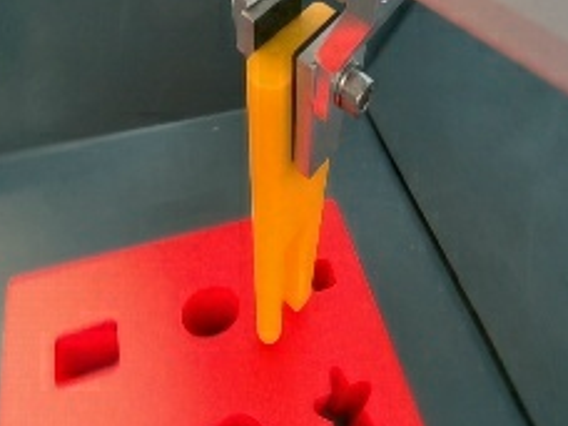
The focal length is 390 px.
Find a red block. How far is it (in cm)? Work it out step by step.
Position in the image: (130, 377)
Opposite edges: (3, 366), (399, 366)
Size in the image = 399 − 3 = 396 px
Actual size ≈ 23.5 cm
Distance = focal length × actual size ÷ size in the image = 390 × 23.5 ÷ 396 = 23.1 cm
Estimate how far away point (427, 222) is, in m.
0.370
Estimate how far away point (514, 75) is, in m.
0.332
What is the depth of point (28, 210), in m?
0.325
